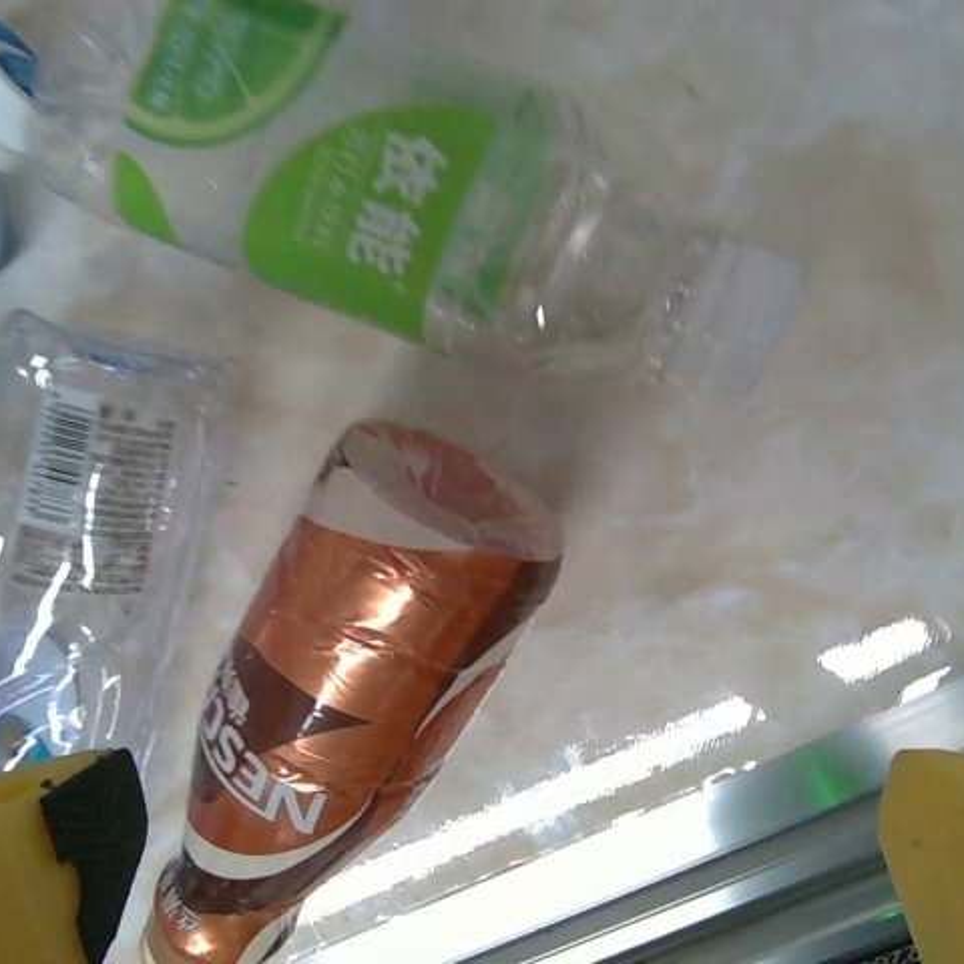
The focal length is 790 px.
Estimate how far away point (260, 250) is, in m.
0.16
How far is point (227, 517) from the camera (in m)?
0.22
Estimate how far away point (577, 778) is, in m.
0.21
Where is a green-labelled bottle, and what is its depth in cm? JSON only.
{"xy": [368, 201], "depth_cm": 14.8}
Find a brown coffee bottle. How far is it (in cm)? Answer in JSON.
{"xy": [368, 685], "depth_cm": 15.2}
